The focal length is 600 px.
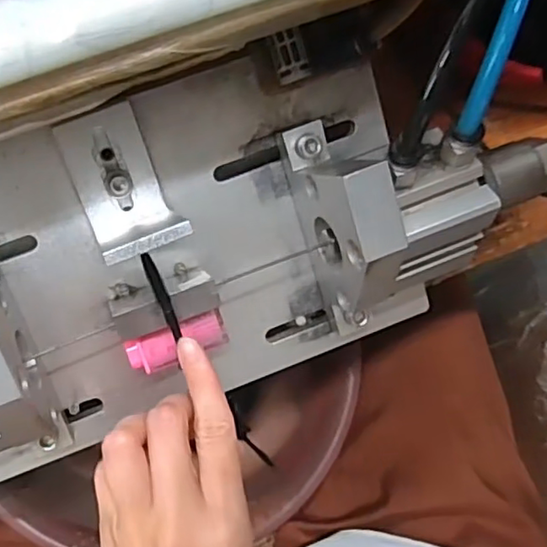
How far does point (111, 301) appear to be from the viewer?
287mm

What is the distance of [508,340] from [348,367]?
10.85 inches

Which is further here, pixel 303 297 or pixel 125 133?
pixel 303 297

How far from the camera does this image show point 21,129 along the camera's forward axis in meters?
0.199

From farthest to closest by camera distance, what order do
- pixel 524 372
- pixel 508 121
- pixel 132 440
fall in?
pixel 524 372 → pixel 508 121 → pixel 132 440

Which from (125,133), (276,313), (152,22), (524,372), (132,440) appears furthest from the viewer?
(524,372)

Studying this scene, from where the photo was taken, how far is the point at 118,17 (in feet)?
0.611

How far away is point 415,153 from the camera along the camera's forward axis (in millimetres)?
251

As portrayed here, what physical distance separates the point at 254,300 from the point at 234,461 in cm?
9.2

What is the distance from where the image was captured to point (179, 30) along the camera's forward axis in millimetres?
199

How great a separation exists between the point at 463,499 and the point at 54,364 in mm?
327

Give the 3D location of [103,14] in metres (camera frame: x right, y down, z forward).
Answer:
(-0.054, -0.082, 0.184)

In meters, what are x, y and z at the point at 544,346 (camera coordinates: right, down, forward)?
(0.278, 0.077, 0.681)

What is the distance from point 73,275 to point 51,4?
135mm

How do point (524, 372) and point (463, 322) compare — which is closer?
point (463, 322)

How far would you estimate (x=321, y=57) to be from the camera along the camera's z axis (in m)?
0.286

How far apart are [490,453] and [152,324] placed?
334 millimetres

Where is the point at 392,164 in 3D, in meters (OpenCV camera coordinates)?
(0.046, -0.044, 0.253)

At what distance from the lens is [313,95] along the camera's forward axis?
0.303m

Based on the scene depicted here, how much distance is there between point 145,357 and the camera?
279 millimetres

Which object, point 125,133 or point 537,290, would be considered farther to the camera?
point 537,290

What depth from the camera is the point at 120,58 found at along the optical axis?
197mm

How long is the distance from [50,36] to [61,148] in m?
0.089
